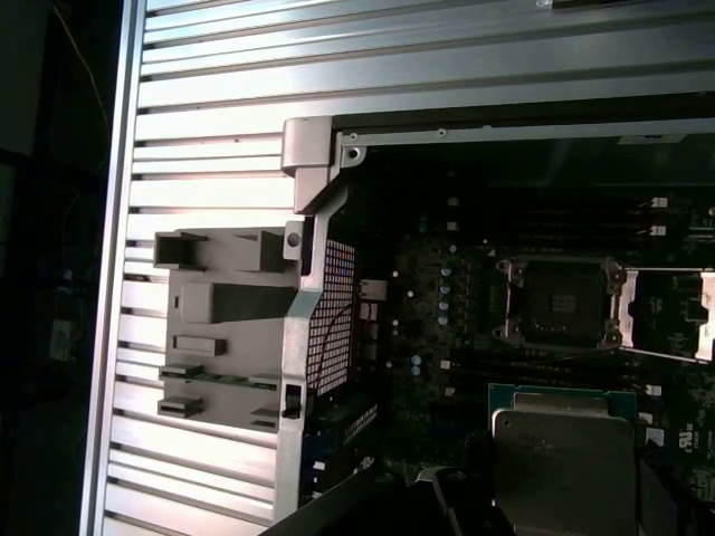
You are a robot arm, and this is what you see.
| depth reading for the cpu seen at (x=564, y=460) (centimetres) | 11.1 |
| front-most of pixel (x=68, y=284), pixel (x=402, y=150) | pixel (x=402, y=150) |
| pixel (x=545, y=377) camera depth (centimetres) | 27.1 |
| pixel (x=161, y=219) depth (centimetres) | 42.5 |
| camera depth of pixel (x=641, y=92) (centimetres) | 32.0 |
